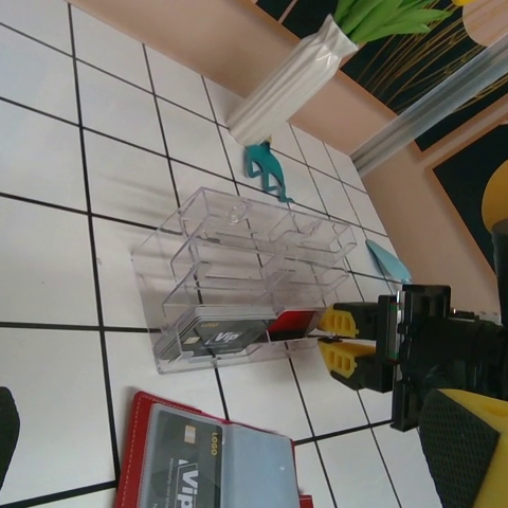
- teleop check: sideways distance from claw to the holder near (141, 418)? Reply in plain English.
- Roughly 49 mm left.
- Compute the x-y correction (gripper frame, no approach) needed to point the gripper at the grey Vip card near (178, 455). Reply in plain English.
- Shift 25 mm left and 168 mm down.
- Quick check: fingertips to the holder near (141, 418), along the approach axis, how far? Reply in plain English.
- 129 mm.
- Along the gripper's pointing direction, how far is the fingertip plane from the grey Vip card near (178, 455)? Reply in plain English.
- 120 mm ahead.
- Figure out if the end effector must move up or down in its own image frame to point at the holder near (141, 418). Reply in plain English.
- Nudge it down.
